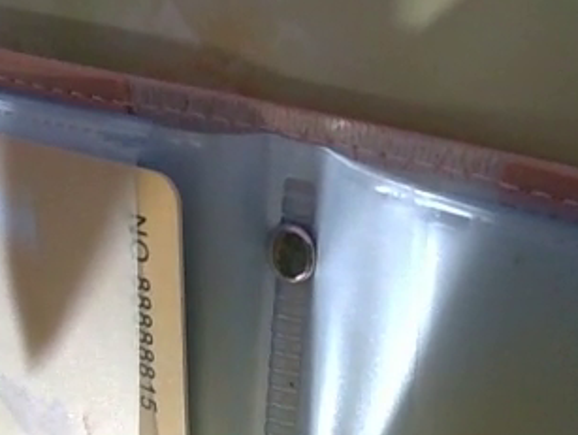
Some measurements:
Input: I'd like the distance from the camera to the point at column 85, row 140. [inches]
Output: Somewhere near 3.6 in.
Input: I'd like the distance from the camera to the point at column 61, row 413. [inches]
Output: Somewhere near 4.2 in.
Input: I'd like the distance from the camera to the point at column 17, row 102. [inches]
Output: Somewhere near 3.8 in.
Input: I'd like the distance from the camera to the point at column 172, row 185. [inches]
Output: Somewhere near 3.4 in.
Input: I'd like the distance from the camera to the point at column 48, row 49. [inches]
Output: Somewhere near 3.9 in.
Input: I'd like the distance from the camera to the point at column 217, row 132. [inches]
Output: Somewhere near 3.3 in.
